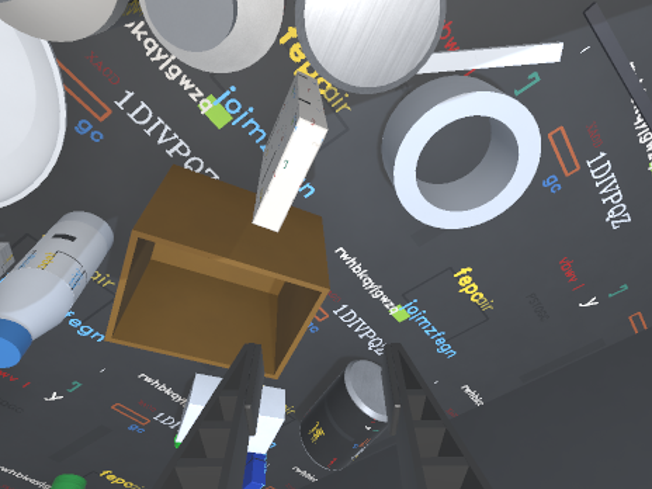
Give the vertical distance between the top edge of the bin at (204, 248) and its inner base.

~9 centimeters.

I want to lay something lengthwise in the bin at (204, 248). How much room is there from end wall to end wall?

~12 centimeters.

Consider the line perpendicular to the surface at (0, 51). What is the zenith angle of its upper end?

~0 deg.

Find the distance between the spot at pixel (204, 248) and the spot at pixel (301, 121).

~11 centimeters.

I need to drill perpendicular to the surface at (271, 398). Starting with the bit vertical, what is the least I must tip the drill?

~90 deg.

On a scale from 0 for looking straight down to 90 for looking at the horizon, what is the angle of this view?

~35 deg.

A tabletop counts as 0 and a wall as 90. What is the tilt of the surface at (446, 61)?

~1 deg.

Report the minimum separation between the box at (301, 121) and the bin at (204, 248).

~4 centimeters.

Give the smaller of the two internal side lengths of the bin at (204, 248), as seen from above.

~9 centimeters.

